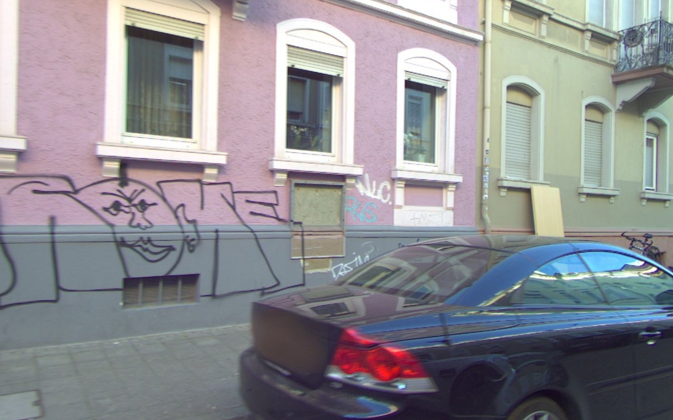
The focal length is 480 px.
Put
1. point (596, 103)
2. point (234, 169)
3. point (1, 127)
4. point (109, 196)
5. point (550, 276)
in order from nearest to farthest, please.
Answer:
point (550, 276) → point (1, 127) → point (109, 196) → point (234, 169) → point (596, 103)

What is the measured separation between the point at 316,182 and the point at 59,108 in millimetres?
3228

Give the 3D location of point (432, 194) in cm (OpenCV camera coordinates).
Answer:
(154, -24, 802)

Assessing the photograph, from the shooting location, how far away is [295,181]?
6418 mm

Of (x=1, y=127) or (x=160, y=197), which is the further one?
(x=160, y=197)

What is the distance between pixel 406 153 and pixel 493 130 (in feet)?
5.14

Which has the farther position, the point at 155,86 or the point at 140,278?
the point at 155,86

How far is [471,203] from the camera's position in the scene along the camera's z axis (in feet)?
28.1

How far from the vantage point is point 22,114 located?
4576mm

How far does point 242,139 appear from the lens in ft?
19.6

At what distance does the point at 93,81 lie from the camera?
495 centimetres

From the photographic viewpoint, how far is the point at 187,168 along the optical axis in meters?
5.59

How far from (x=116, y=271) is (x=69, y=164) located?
119 centimetres

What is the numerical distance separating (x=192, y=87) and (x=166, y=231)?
1739 mm

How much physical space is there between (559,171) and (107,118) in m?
8.58

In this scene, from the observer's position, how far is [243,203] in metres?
6.03

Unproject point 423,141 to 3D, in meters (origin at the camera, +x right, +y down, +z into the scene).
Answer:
(1.50, -1.16, 8.65)

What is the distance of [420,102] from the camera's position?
28.9ft

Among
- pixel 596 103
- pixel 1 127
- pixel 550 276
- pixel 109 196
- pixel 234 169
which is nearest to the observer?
pixel 550 276

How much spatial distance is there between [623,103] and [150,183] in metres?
10.9

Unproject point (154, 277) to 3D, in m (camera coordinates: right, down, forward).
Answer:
(-2.10, 0.75, 5.41)

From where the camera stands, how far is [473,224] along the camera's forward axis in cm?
861

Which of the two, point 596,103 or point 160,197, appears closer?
point 160,197
